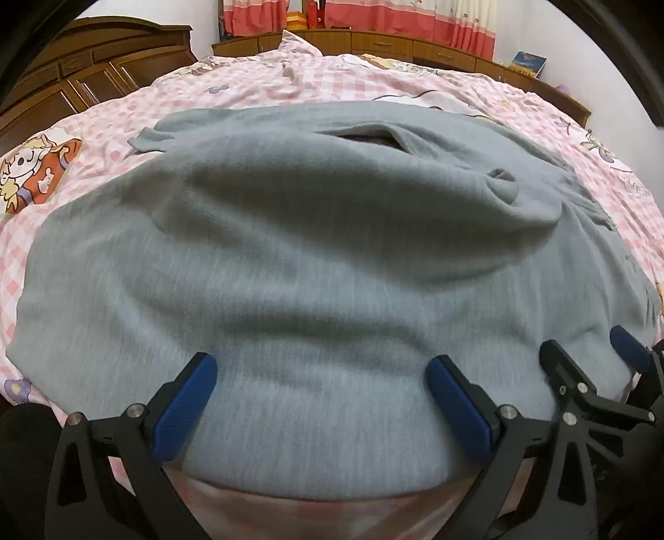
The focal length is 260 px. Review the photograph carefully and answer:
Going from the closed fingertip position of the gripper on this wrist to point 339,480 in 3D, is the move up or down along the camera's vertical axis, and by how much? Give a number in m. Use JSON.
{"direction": "down", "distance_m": 0.036}

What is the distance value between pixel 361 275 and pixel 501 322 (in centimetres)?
7.8

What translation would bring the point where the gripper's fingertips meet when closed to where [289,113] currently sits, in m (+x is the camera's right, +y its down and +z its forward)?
(-0.040, -0.251, 0.139)

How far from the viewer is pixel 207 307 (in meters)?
0.102

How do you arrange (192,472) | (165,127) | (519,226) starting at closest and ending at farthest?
(192,472) → (519,226) → (165,127)

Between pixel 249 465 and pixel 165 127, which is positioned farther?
pixel 165 127

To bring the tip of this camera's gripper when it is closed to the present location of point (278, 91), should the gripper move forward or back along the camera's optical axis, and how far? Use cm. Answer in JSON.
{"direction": "forward", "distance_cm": 19.2}

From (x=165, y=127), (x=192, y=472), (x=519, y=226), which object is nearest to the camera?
(x=192, y=472)

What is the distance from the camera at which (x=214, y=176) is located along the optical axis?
3.95 inches

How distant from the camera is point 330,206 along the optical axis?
10.2 centimetres

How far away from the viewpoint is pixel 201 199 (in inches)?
4.13

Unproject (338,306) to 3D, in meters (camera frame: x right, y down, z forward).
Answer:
(0.007, 0.009, 0.100)

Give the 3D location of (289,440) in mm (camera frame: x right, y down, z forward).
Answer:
(-12, 57, 80)

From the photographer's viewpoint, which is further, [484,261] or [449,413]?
[484,261]

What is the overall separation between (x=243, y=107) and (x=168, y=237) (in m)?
0.311

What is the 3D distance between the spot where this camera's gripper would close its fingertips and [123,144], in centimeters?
38.8

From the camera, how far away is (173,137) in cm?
25.0

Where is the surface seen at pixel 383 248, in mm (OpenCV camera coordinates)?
(27, -15, 107)

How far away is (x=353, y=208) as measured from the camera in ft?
0.333

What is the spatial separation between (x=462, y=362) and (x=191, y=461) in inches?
4.92

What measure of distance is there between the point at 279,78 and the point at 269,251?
0.469 meters

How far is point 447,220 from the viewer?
9.9 cm

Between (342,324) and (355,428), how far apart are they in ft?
0.133

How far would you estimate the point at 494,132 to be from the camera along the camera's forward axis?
0.236m

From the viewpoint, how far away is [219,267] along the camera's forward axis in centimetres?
10.8

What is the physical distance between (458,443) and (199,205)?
151 millimetres

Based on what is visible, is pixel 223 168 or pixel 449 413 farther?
pixel 223 168
